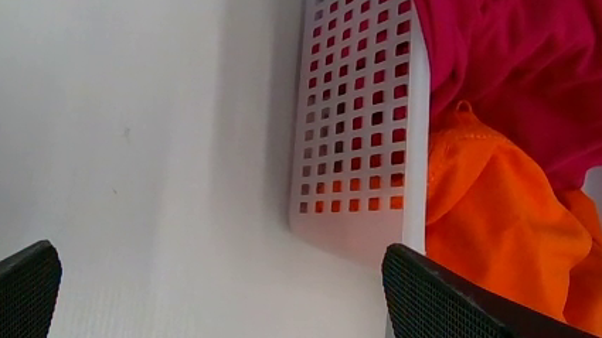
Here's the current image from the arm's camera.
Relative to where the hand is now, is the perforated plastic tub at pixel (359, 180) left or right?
Right.
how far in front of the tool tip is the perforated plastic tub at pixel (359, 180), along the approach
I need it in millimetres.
98 millimetres.
